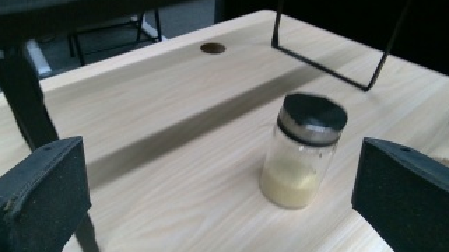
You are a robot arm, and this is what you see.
For a 2.8 inches opening, is the lid at [312, 118] narrow enough?
Answer: yes
